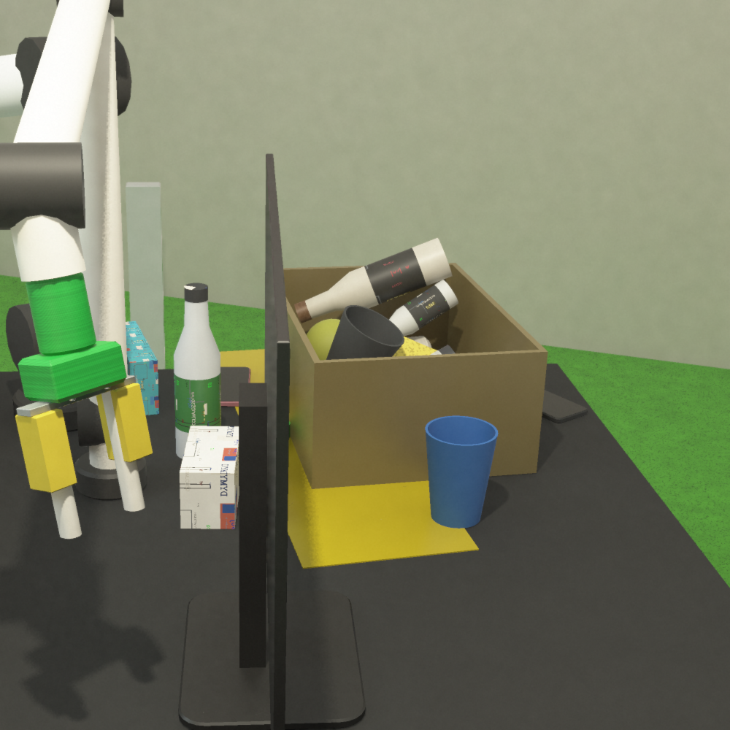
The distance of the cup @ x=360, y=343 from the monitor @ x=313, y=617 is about 0.4 m.
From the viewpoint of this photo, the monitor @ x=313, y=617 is 1.2 m away.
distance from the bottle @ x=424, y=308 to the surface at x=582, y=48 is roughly 2.9 m
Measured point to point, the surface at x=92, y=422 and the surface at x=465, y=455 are 0.4 m apart.
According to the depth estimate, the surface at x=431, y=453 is 1.4 m from the camera.
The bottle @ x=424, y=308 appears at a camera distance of 1.7 m.
